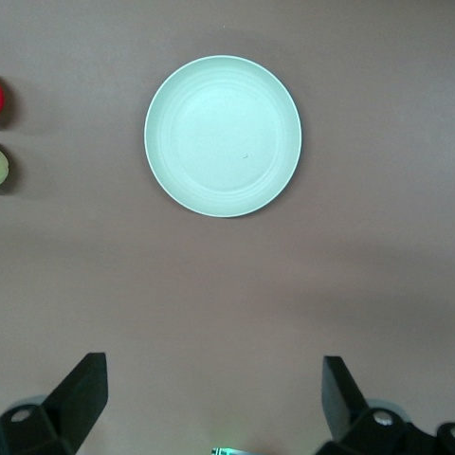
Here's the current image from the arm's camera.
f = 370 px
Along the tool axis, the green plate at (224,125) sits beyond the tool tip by 15.7 inches.
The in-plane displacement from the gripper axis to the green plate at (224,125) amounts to 0.5 inches left and 6.6 inches up.
